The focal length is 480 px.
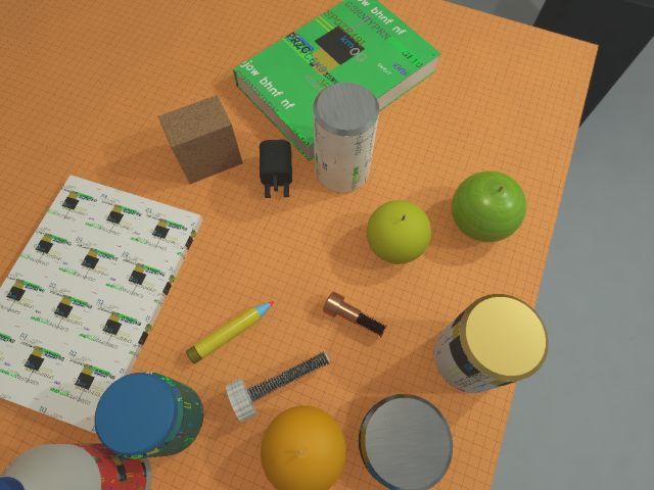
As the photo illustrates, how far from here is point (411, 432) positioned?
1.437 ft

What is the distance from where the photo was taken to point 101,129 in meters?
0.605

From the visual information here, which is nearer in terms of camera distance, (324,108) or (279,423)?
(279,423)

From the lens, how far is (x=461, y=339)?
39.9cm

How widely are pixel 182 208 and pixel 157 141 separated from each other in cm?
10.3

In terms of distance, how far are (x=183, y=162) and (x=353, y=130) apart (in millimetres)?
200

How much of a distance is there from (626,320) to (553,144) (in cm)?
113.2

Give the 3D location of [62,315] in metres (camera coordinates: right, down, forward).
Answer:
(-0.276, 0.074, 0.500)

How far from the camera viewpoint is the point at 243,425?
0.472 meters

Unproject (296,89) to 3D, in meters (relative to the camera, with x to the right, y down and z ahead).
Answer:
(-0.037, -0.193, 0.591)

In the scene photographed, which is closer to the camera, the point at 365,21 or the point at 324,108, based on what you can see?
the point at 324,108

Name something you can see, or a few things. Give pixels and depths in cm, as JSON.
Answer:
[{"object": "book", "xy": [332, 57], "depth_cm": 61.0}, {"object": "can", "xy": [406, 443], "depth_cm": 43.4}, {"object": "jar", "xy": [148, 415], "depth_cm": 38.2}]

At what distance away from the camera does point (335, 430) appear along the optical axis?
0.420m

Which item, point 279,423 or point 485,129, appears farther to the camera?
point 485,129

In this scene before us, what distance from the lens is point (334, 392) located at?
485 mm

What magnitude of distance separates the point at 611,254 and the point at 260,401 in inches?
57.52

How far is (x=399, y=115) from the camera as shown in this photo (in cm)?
61.6

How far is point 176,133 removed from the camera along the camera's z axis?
20.03 inches
